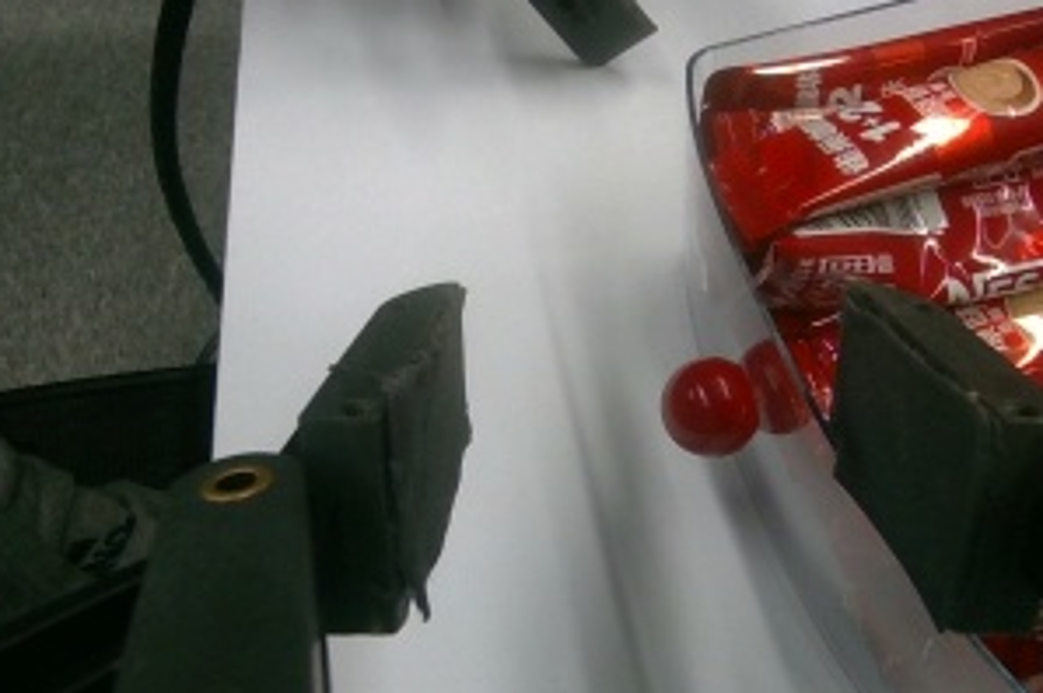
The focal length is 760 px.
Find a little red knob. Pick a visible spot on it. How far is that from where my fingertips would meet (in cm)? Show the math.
Where the fingertips would meet: pixel (639, 331), depth ≈ 11.2 cm
Little red knob: pixel (712, 418), depth ≈ 12.2 cm
Ahead = object depth - fingertip depth = 12.2 - 11.2 = 1.0 cm
Right of the fingertips ≈ 1.2 cm
Down from the fingertips ≈ 1.5 cm
Distance = sqrt(ahead^2 + right^2 + down^2) = sqrt(1.0^2 + 1.2^2 + 1.5^2) = 2.2 cm
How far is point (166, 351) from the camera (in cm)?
86.9
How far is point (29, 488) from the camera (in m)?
0.282
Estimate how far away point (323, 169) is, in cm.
20.3
